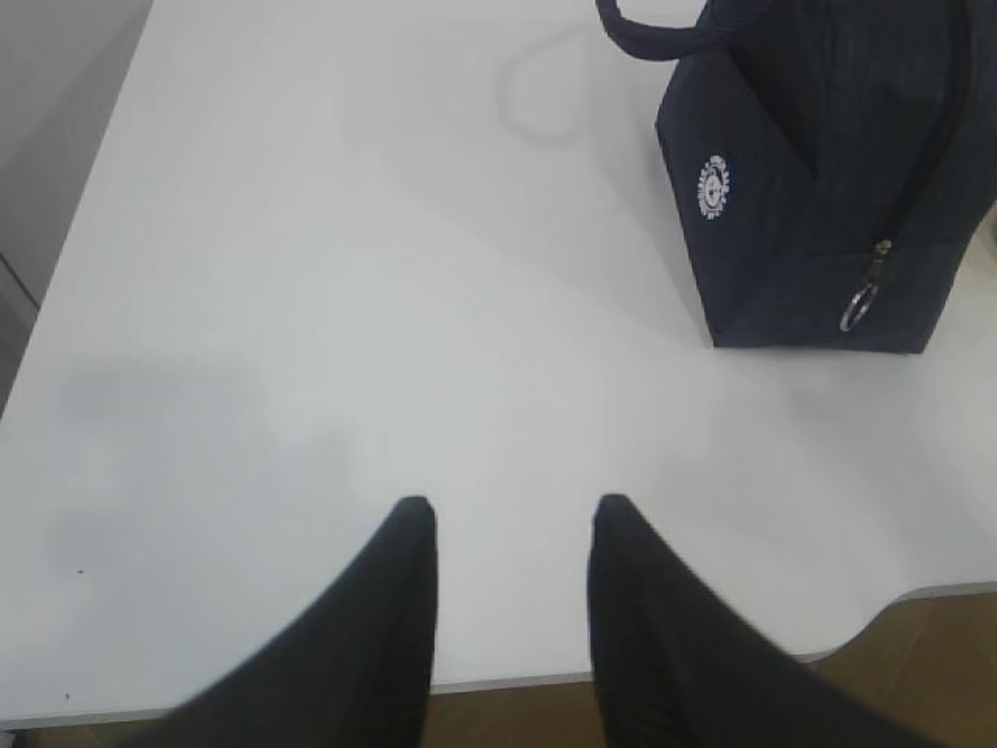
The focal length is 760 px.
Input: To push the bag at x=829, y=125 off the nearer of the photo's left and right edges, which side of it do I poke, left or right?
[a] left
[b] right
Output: [a]
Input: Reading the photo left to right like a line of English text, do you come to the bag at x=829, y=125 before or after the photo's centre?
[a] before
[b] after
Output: [b]
